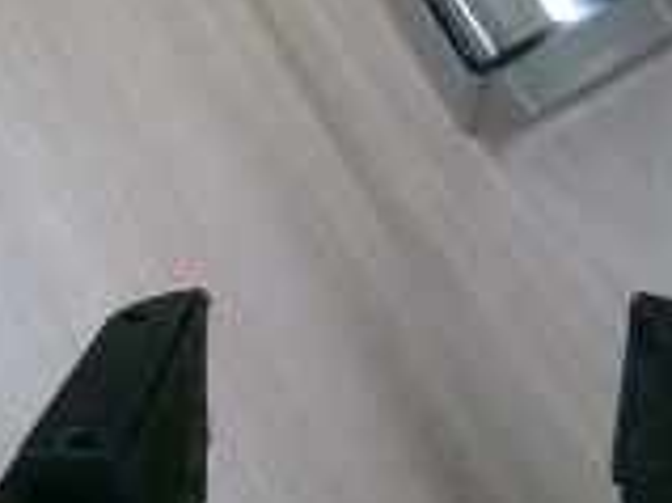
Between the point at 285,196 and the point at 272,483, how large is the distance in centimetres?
5.3

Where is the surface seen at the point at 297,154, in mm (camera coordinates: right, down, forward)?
(-7, -18, 174)

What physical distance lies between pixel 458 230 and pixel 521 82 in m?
0.037

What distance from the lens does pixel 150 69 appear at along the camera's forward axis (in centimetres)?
17.8

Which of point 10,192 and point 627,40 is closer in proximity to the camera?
point 627,40

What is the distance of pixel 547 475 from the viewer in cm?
16.2

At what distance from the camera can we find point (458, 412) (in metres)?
0.165

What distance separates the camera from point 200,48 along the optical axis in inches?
7.02

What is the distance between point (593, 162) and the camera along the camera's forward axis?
17.0 centimetres

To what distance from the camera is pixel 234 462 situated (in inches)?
6.54

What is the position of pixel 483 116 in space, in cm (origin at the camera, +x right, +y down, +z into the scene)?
(2.4, -2.2, 15.1)

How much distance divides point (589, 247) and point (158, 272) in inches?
3.13

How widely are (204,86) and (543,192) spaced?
6.7cm

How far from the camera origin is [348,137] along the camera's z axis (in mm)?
174

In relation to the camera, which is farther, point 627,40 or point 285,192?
point 285,192

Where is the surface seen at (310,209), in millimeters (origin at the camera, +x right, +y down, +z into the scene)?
(-5, -8, 172)

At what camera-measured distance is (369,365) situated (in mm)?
167

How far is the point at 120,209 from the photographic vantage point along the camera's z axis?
175mm

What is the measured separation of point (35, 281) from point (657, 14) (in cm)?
11.9

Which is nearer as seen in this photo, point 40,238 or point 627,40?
point 627,40
